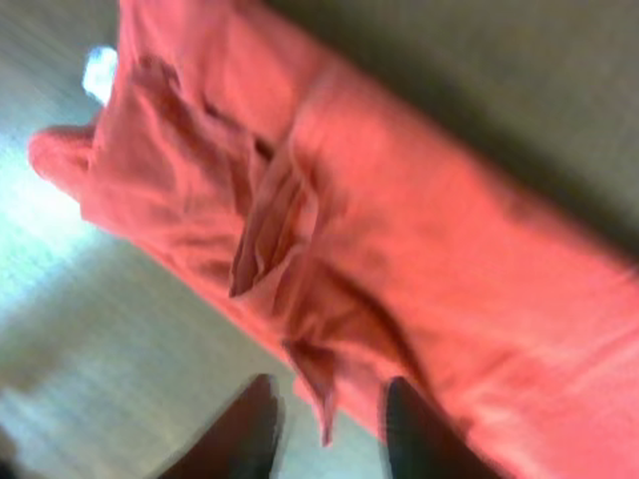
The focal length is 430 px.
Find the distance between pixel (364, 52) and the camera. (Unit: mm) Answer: 228
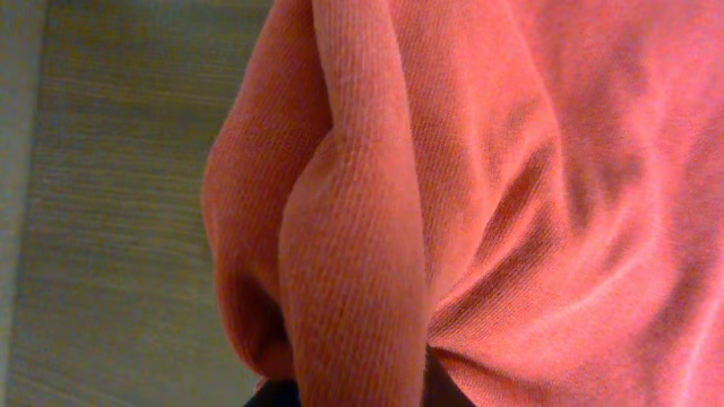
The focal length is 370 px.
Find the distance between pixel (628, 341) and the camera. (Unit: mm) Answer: 171
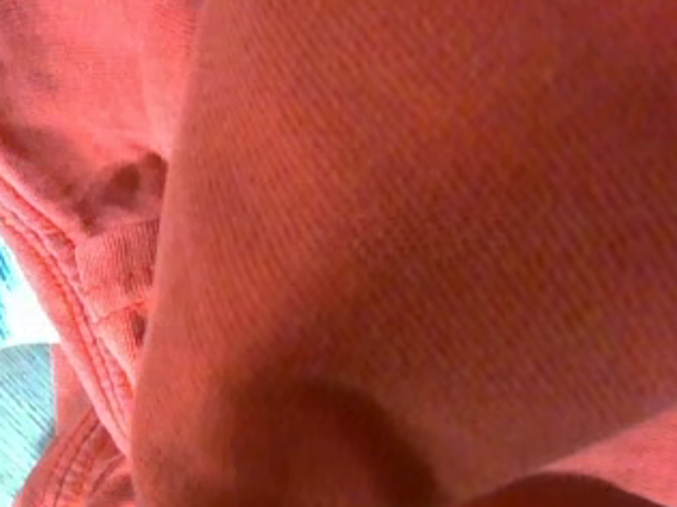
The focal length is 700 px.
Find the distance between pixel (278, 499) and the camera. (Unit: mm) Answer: 73
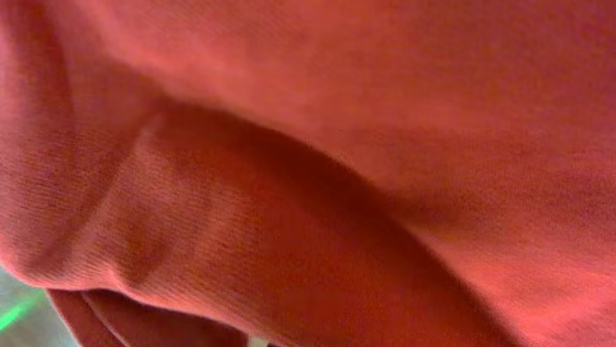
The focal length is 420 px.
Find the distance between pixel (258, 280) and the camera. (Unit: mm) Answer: 76
